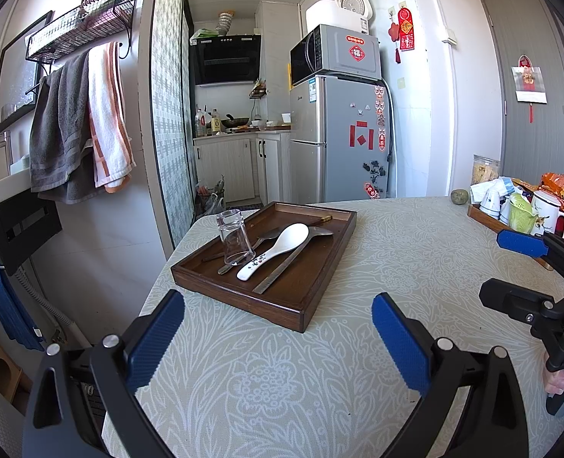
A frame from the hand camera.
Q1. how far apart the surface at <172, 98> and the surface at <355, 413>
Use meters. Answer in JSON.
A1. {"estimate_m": 1.539}

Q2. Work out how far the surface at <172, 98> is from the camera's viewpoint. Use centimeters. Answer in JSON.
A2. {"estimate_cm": 113.8}

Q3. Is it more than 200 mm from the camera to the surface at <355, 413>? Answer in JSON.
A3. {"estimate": false}

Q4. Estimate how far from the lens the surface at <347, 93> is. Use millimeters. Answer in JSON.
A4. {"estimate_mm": 870}

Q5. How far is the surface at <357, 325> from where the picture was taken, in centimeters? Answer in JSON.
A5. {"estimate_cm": 21.3}

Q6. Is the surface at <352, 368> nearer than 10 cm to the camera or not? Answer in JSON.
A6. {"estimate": false}

